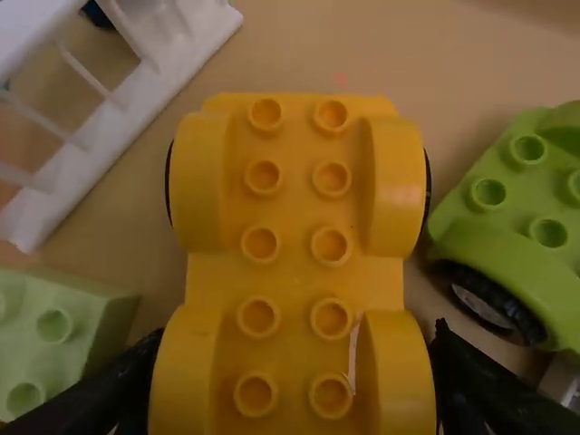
Looking through the camera, the surface at (117, 225) is about 0.11 m away.
Between the surface at (83, 123) and the surface at (343, 389), the lens is nearest to the surface at (343, 389).
In camera coordinates, the surface at (36, 159) has a depth of 0.11 m.
Comparing the surface at (91, 37) with the surface at (357, 377), the nearer to the camera is the surface at (357, 377).
Measured from the camera, the surface at (218, 410) is 0.07 m away.
